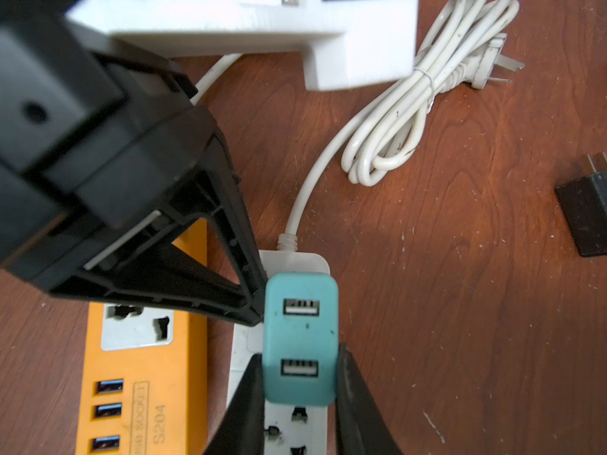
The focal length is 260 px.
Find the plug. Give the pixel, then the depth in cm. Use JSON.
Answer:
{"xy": [299, 338], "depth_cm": 8.3}

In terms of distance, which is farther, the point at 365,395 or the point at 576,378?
the point at 576,378

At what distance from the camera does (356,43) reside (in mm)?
72

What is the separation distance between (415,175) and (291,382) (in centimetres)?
16.0

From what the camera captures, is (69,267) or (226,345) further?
(226,345)

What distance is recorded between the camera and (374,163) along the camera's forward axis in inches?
6.16

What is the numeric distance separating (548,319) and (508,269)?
0.039 m

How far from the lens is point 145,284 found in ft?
0.299

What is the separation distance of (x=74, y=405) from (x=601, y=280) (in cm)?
34.6

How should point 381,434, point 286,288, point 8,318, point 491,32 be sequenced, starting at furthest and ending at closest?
point 491,32 > point 8,318 > point 286,288 > point 381,434

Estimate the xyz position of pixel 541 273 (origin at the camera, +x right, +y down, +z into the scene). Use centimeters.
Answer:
(16.8, 3.1, 17.9)

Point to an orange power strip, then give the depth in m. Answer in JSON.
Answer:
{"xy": [140, 354], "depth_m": 0.123}

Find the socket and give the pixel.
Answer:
[294,261]

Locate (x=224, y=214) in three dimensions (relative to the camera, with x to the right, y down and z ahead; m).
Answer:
(-0.026, -0.004, 0.083)

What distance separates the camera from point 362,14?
0.070m

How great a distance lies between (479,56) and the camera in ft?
0.603

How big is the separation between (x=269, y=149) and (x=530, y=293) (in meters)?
0.204

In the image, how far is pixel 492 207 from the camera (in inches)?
7.38

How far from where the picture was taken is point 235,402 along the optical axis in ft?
0.223

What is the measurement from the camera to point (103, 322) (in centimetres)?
12.3
